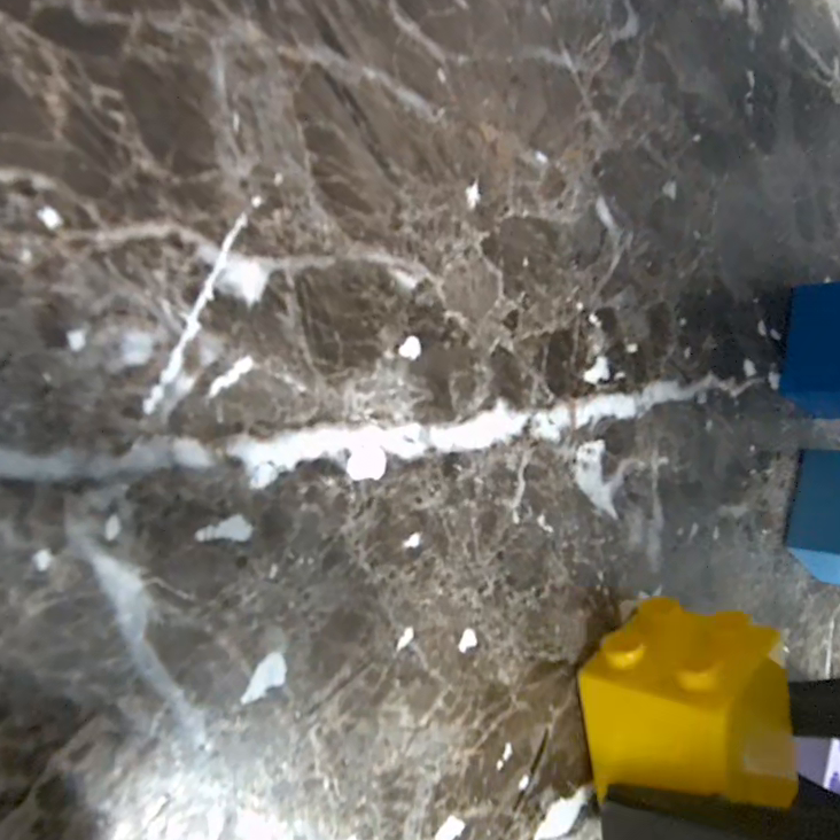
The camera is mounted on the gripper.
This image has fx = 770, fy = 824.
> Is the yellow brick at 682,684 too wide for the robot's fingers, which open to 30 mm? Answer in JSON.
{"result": true}
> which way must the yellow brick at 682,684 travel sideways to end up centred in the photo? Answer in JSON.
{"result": "left"}
